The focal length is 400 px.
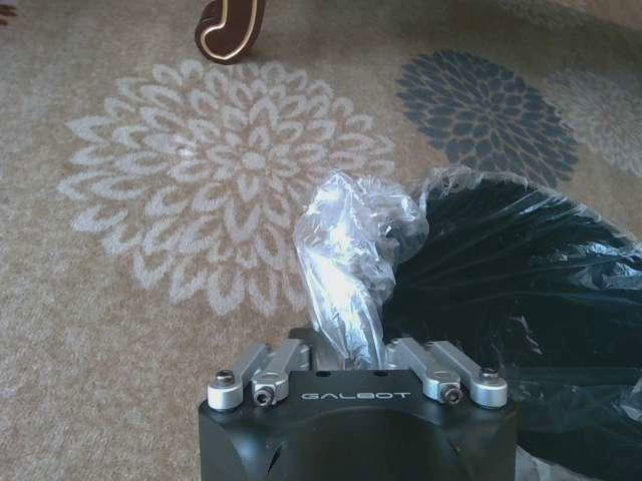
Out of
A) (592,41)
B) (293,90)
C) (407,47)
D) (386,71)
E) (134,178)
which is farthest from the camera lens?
(592,41)

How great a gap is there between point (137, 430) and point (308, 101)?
506mm

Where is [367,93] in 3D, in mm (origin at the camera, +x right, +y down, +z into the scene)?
(77, -263, 681)

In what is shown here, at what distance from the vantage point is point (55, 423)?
1.115ft

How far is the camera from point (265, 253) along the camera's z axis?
476mm

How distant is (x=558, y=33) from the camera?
101.2 centimetres

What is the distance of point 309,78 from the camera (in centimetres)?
66.1

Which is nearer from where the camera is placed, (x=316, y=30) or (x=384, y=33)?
(x=316, y=30)

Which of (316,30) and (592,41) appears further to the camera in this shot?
(592,41)

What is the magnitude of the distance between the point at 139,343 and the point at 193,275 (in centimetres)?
8.9

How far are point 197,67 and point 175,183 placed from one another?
0.227 m

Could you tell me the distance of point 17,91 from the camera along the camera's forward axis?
49.9 centimetres

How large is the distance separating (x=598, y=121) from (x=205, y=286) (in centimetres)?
88.4

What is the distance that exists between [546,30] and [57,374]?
4.053 feet

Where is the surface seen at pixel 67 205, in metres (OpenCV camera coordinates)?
(-0.287, -0.045, 0.440)

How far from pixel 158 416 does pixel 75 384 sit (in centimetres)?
8.1

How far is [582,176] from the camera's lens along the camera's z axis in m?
0.726

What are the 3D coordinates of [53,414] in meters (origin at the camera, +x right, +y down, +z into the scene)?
(-0.236, 0.147, 0.343)

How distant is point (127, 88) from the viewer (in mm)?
548

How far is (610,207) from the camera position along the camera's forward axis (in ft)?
2.300

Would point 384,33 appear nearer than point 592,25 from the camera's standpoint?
Yes

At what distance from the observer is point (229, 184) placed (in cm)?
51.2

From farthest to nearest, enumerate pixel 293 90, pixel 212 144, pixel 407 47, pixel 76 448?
pixel 407 47 > pixel 293 90 > pixel 212 144 > pixel 76 448
